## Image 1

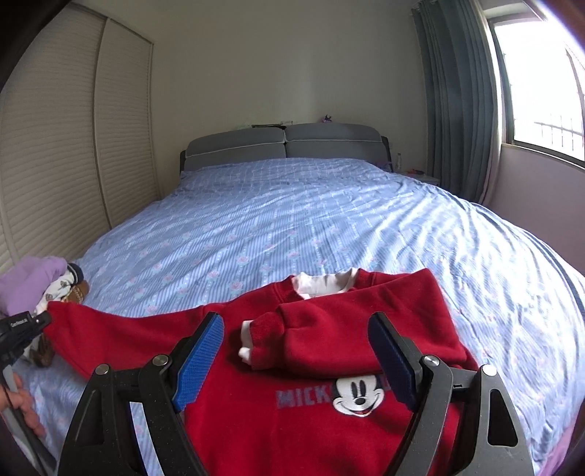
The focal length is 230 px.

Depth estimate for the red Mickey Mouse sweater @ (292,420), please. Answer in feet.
0.6 feet, roughly.
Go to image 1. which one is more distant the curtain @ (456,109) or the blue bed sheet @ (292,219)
The curtain.
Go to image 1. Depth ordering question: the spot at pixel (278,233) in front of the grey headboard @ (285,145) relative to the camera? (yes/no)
yes
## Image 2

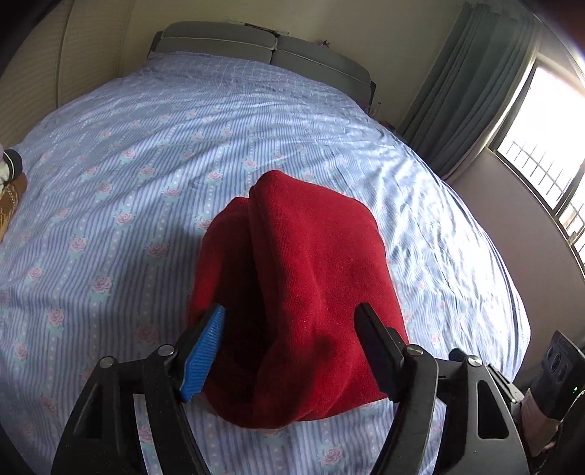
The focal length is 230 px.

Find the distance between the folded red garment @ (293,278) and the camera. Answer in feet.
The folded red garment @ (293,278) sits about 0.4 feet away.
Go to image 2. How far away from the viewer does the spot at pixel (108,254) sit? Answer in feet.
Looks like 0.6 feet.
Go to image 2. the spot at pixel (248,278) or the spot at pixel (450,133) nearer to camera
Pretty sure it's the spot at pixel (248,278).
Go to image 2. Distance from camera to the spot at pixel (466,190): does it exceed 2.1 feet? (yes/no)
yes
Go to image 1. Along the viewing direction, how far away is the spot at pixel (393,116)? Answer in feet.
Close to 6.1 feet.
